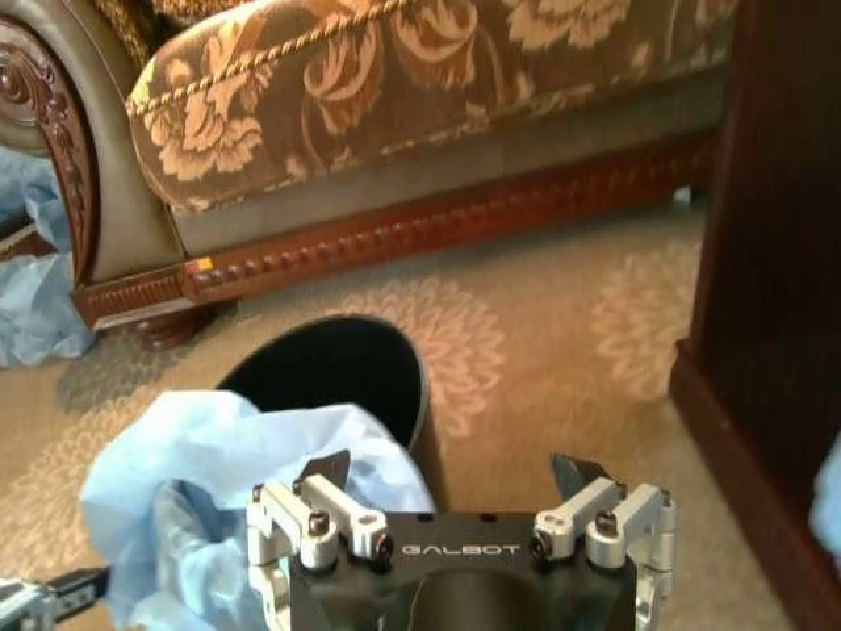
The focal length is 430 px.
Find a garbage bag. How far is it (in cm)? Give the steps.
Pixel: (164, 492)
Edges: (109, 584), (359, 408)
Apparent size = √((359 - 109)² + (584 - 408)²) = 306 px
Physical size ≈ 23.9 cm
Depth = focal length · physical size / apparent size = 430 · 23.9 / 306 = 33.6 cm
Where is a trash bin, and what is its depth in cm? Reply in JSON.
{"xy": [358, 360], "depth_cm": 45.0}
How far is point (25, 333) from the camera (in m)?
1.016
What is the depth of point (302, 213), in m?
0.864
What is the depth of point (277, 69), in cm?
68.0
